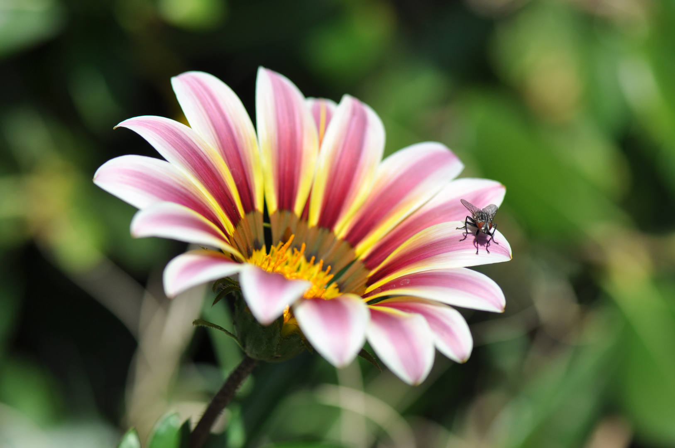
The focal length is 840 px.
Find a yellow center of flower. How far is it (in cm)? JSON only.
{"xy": [297, 269], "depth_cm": 16.2}
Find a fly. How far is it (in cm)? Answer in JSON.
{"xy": [480, 222], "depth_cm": 13.6}
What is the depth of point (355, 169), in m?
0.150
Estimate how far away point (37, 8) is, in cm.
20.7
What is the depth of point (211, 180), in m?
0.135
